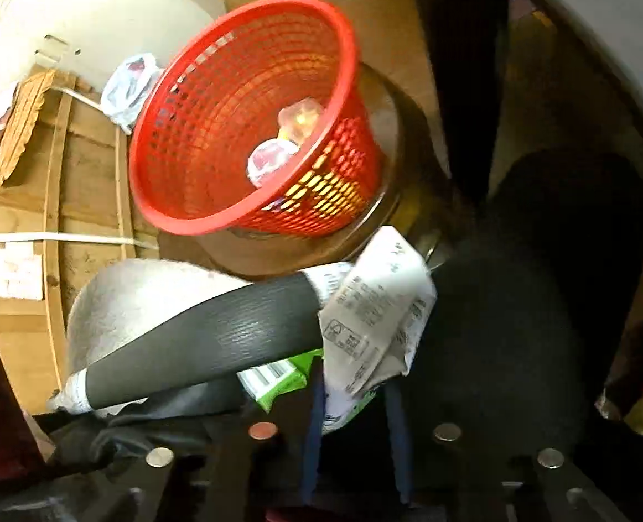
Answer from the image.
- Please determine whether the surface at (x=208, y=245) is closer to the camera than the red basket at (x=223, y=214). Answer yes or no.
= no
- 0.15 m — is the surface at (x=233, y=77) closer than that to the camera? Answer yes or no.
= no
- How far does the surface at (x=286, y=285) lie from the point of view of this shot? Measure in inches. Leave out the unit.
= 5.9
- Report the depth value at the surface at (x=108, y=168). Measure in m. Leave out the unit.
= 0.935
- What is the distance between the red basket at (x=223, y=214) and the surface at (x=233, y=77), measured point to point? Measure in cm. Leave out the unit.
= 19.7
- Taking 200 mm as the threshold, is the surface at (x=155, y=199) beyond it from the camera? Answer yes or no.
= yes
